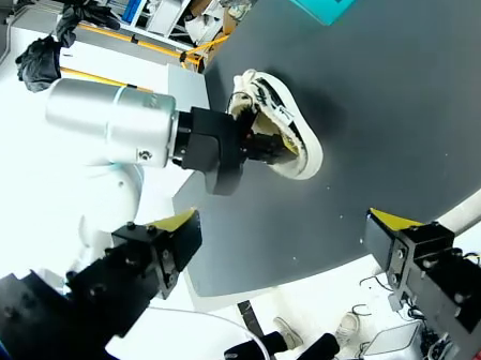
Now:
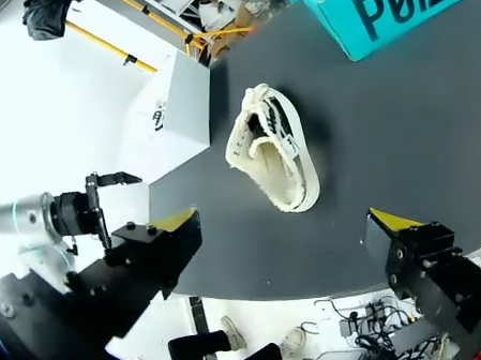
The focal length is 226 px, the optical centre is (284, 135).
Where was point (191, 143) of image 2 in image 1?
hidden
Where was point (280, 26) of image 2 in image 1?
[255, 15]
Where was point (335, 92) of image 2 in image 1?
[317, 58]
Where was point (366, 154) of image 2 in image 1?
[358, 105]
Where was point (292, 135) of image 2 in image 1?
[284, 105]
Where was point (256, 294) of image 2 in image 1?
[285, 273]
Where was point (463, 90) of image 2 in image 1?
[436, 21]
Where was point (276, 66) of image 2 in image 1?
[261, 53]
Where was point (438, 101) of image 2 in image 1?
[414, 37]
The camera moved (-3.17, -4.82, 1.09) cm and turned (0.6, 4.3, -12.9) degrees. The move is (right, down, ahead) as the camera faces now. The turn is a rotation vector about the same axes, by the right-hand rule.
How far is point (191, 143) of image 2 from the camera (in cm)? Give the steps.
Match in image 1: hidden, so can't triangulate
Depth by eye ≈ 52.8 cm
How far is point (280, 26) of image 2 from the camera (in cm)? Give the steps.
Match in image 1: (255, 15)
Lens distortion: too large to triangulate
Depth by eye ≈ 56.1 cm
